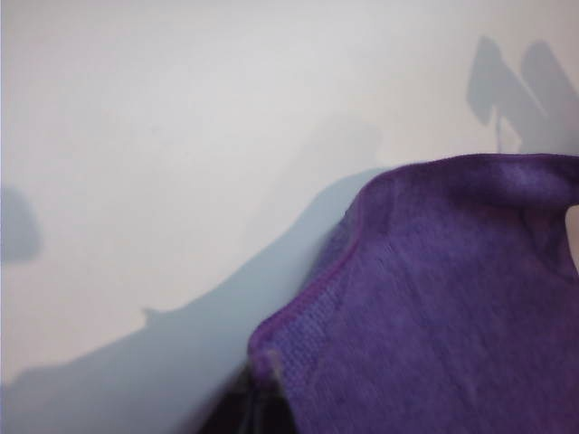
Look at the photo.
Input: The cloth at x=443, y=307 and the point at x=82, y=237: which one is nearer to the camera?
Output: the point at x=82, y=237
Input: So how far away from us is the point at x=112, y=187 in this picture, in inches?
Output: 6.0 inches
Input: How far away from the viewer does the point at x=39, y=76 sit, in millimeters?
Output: 148 millimeters
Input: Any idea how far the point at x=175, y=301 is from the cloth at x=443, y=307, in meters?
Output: 0.139 meters
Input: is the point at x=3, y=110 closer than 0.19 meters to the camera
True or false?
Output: true
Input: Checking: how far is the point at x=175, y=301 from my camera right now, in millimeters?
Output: 155 millimeters
